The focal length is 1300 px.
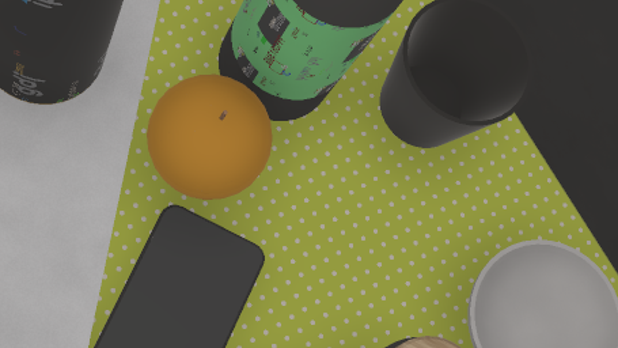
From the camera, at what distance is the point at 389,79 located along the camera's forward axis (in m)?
0.830

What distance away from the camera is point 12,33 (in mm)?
481

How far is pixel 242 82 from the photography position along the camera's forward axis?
809mm

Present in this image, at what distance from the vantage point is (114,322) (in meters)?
0.764

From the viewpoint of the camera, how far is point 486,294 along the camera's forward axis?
83.4 centimetres

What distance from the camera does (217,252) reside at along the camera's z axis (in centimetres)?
79.4

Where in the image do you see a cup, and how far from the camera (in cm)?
(455, 72), 87.0 cm

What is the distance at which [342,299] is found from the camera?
816 millimetres

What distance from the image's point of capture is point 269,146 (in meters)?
0.779

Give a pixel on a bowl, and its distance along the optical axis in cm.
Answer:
(545,322), 84.4 cm

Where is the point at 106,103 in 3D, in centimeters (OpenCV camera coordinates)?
(-8.6, -3.0, 55.2)
